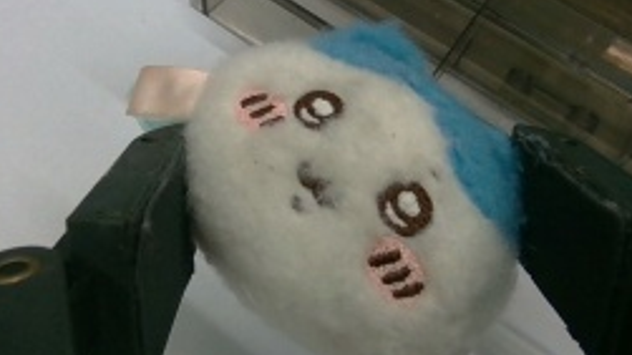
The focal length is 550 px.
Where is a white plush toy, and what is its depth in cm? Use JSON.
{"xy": [353, 177], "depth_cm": 6.9}
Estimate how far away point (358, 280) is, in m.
0.065
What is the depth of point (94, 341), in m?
0.063
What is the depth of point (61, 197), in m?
0.175
